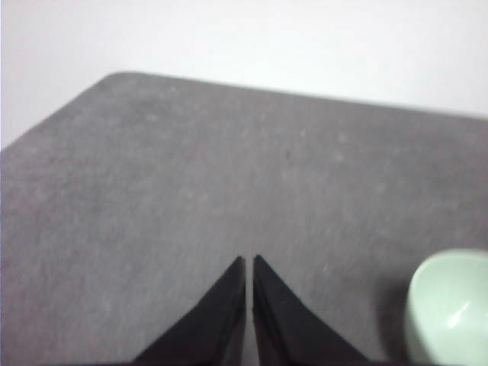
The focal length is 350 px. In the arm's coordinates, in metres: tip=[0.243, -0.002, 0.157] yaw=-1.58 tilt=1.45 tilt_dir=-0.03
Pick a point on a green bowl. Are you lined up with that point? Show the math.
Green bowl: pixel (446, 313)
Going straight down, the gripper lands: below the image
Error right in the image: about 0.157 m
Error up in the image: about 0.086 m
Image right, in the arm's axes = (cos(yaw), sin(yaw)) = (cos(-1.58), sin(-1.58)) = (-0.009, -1.000)
Image up, in the arm's axes = (-sin(yaw), cos(yaw)) = (1.000, -0.009)
Move = error right * image right + error up * image up = 0.157 * (-0.009, -1.000) + 0.086 * (1.000, -0.009) = (0.085, -0.158) m
Target = tip + move = (0.243, -0.002) + (0.085, -0.158) = (0.328, -0.160) m
Distance to move = sqrt(0.085^2 + (-0.158)^2) = 0.179 m
Lined up (within 0.02 m)? 0.179 >= 0.02, so no
